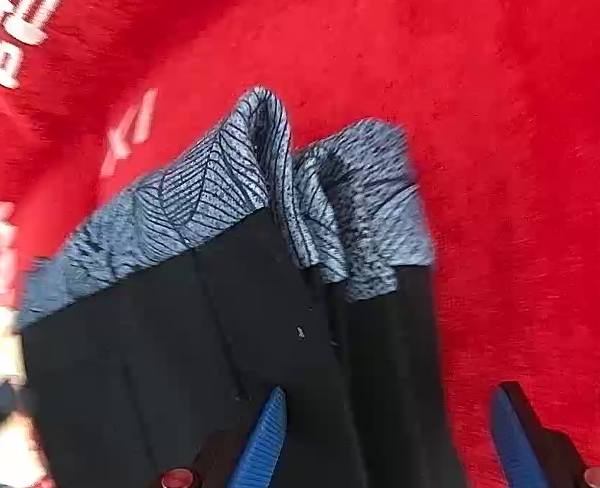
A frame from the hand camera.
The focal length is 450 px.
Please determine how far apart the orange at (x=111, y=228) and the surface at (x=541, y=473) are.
There isn't an orange in this view.

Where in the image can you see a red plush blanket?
(x=541, y=40)

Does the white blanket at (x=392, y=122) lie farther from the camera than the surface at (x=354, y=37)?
I don't see a white blanket.

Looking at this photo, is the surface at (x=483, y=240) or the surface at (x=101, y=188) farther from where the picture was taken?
The surface at (x=101, y=188), by depth.

